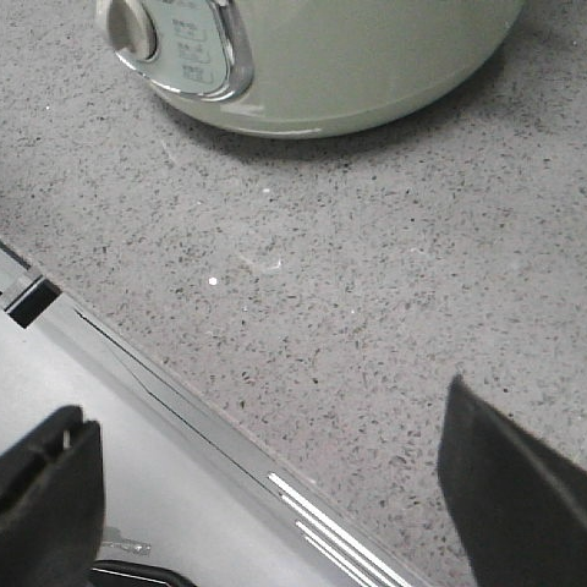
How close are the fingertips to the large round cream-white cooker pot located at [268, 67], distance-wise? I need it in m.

Approx. 0.218 m

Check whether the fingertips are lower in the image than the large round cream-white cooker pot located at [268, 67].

Yes

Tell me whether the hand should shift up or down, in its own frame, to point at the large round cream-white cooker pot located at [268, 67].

Up

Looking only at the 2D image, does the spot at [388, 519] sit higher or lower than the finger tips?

Lower

